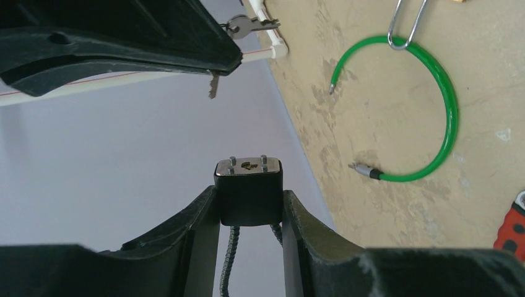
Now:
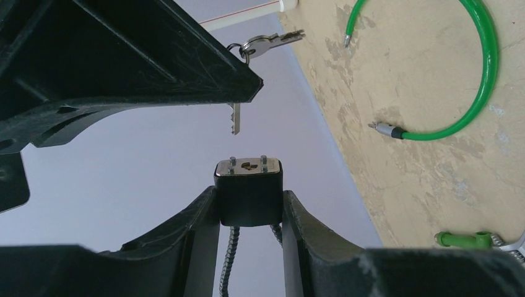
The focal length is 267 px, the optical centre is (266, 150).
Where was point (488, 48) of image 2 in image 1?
[449, 106]
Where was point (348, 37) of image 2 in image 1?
[333, 86]
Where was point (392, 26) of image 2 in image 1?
[371, 81]
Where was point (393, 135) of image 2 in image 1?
[371, 176]
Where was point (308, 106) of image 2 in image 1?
[292, 144]
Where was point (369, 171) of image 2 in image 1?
[347, 209]
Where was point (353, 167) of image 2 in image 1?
[332, 206]
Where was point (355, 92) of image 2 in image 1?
[336, 135]
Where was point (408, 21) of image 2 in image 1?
[385, 78]
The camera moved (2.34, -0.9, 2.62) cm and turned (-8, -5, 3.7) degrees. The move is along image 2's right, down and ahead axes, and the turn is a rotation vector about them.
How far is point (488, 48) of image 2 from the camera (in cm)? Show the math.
In image 1: (449, 106)
Lens distortion: small
Without the rotation = (449, 106) rotated by (8, 5, -3.7) degrees = (489, 48)
Shift in x = 489 − 488 = 1 px, too small to triangulate
Depth by eye ≈ 30.5 cm
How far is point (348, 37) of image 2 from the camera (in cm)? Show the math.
In image 1: (333, 86)
Lens distortion: small
Without the rotation = (333, 86) rotated by (8, 5, -3.7) degrees = (356, 37)
Shift in x = 356 − 348 = 8 px, too small to triangulate
Depth by eye ≈ 53.3 cm
